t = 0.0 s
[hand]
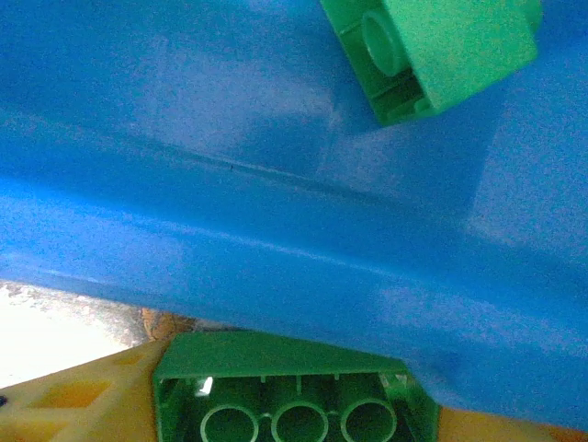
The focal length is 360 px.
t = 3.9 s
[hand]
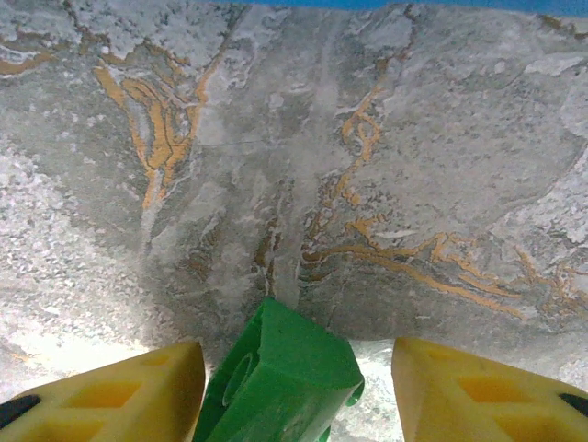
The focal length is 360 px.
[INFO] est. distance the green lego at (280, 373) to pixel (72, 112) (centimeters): 8
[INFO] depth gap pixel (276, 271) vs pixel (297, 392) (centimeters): 3
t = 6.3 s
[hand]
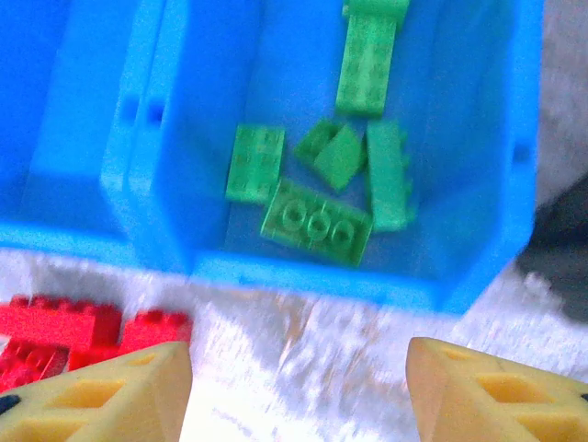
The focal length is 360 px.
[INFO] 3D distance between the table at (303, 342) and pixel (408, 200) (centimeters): 11
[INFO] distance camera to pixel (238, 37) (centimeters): 22
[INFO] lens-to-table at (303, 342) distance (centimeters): 23
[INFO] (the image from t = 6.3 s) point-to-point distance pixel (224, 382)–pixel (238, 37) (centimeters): 22
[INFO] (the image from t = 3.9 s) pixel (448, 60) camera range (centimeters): 9
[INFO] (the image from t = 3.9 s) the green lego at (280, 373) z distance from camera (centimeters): 7
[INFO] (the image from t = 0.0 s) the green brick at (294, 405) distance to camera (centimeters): 8
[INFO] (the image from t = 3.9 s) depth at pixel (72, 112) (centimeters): 9
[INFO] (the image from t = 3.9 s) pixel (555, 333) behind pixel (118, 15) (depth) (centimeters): 2
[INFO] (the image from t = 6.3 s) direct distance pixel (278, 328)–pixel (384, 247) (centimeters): 9
